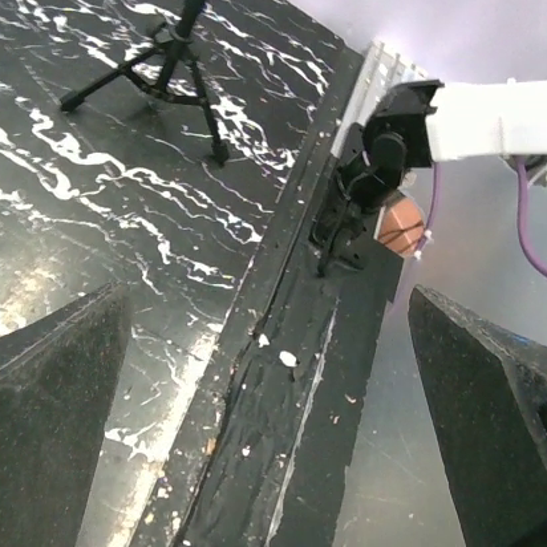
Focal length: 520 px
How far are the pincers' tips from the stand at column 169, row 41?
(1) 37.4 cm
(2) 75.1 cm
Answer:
(1)
